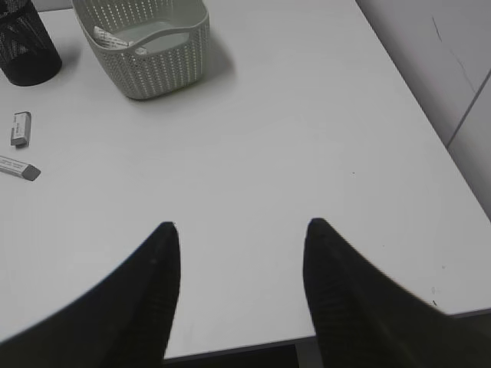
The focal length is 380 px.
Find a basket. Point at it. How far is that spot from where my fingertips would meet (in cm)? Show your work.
Where the fingertips would meet: pixel (243, 248), depth ≈ 12.1 cm
Basket: pixel (157, 19), depth ≈ 60.9 cm
Forward = object depth - fingertip depth = 60.9 - 12.1 = 48.8 cm
Right of the fingertips ≈ -14.3 cm
Down from the fingertips ≈ -26.7 cm
Straight-line distance = sqrt(forward^2 + right^2 + down^2) = sqrt(48.8^2 + (-14.3)^2 + (-26.7)^2) = 57.4 cm
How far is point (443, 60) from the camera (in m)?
0.437
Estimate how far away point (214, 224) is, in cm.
38.3
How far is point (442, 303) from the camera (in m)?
0.327
